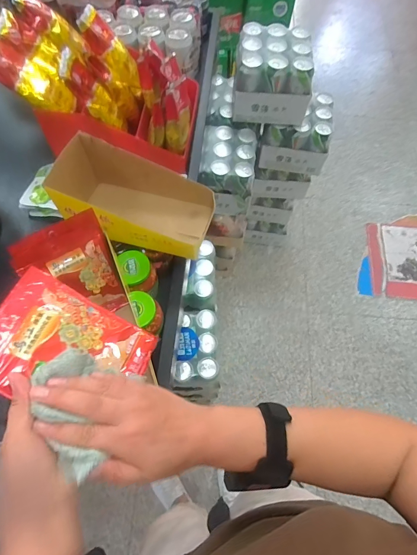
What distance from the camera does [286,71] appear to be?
2.817 feet

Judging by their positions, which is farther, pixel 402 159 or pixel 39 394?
pixel 402 159

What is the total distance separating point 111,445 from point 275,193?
3.656ft

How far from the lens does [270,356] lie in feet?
4.525

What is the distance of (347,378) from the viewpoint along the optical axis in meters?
1.340

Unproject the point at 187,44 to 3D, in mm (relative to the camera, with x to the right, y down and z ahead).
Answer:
(-47, -525, 783)

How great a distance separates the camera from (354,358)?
1.372 metres

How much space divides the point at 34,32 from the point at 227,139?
0.507m

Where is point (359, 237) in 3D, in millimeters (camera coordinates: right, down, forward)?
(693, -184, 1604)

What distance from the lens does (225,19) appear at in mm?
1512

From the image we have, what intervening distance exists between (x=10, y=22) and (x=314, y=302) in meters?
1.311

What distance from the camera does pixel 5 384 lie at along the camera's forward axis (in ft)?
1.012

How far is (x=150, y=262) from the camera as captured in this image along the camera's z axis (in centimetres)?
64.0

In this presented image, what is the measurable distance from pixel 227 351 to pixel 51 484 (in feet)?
3.592

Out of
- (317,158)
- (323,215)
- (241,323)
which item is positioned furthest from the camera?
(323,215)

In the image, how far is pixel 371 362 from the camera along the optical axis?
1.362m

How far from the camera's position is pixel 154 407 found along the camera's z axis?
0.339 meters

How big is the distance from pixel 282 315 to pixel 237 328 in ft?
0.680

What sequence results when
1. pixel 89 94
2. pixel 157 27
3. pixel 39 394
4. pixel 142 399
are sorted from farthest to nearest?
1. pixel 157 27
2. pixel 89 94
3. pixel 142 399
4. pixel 39 394

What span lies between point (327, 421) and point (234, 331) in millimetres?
1064

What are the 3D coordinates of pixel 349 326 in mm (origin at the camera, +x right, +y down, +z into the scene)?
(583, 202, 1438)

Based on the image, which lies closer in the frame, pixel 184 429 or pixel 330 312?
pixel 184 429

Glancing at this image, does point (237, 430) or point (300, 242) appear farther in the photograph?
point (300, 242)
